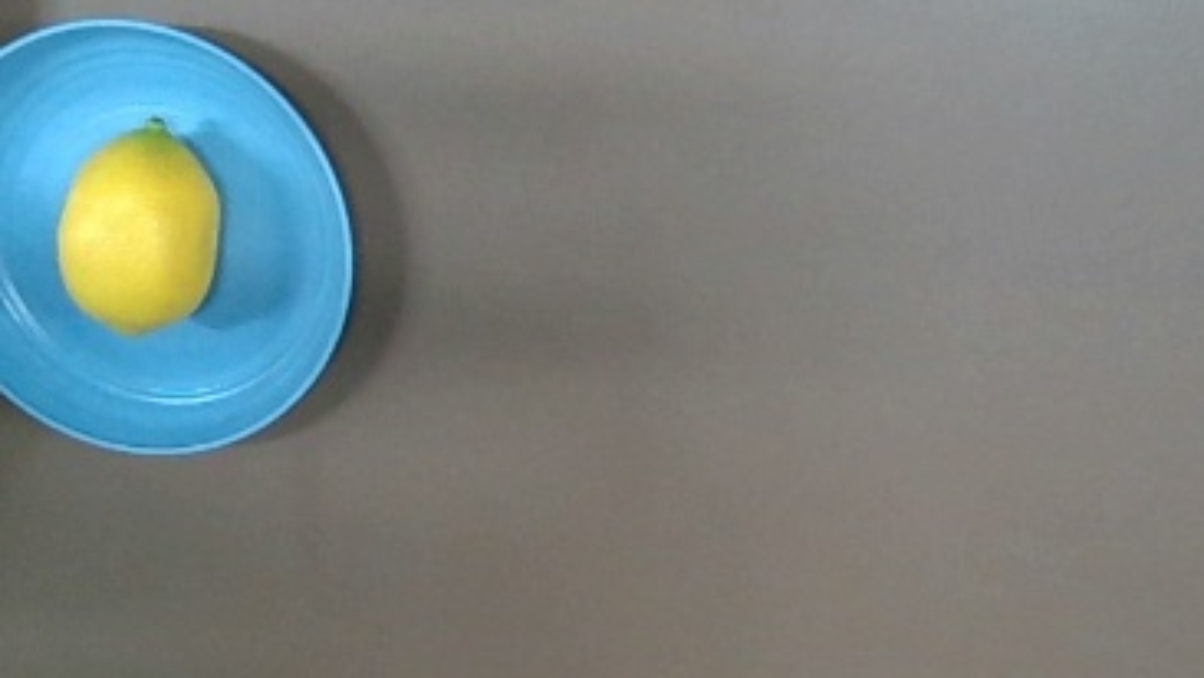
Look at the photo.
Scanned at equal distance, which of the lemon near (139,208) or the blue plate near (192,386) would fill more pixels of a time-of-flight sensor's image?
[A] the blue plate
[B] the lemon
A

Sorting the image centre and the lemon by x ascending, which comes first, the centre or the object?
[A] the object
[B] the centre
A

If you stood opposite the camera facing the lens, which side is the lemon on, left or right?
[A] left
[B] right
B

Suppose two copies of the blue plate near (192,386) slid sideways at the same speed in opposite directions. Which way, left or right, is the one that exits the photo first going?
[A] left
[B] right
A

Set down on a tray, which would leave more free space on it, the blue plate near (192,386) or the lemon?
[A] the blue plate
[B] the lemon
B

